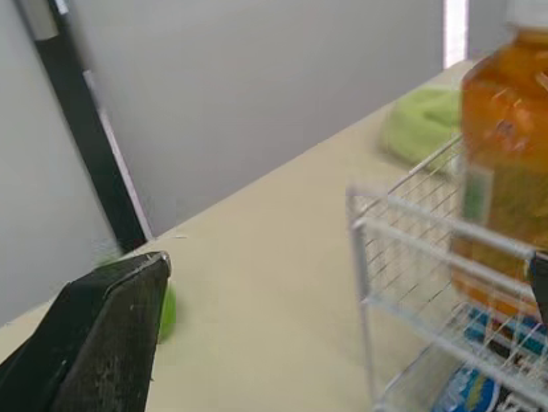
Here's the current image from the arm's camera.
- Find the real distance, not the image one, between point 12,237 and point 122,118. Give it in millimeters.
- Around 206 mm.
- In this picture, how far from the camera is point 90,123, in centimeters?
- It's 67.7 cm away.
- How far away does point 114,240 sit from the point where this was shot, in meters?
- Somewhere near 0.761 m.
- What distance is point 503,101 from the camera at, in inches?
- 8.0 in.
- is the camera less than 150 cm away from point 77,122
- yep
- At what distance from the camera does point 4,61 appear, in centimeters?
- Depth: 58.8 cm.
